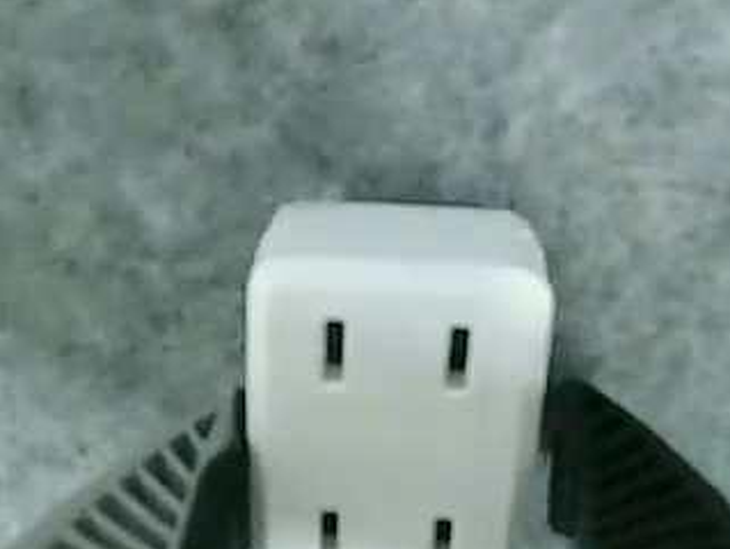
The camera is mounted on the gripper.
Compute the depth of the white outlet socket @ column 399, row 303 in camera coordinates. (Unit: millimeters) approximately 100 millimeters
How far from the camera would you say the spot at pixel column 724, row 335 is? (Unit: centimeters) approximately 12.1 centimeters
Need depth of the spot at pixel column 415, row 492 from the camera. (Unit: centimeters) approximately 10.9 centimeters
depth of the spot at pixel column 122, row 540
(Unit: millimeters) approximately 97 millimeters
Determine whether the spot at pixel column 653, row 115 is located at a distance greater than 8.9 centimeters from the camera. yep
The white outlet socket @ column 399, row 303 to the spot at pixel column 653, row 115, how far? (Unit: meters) approximately 0.036 meters
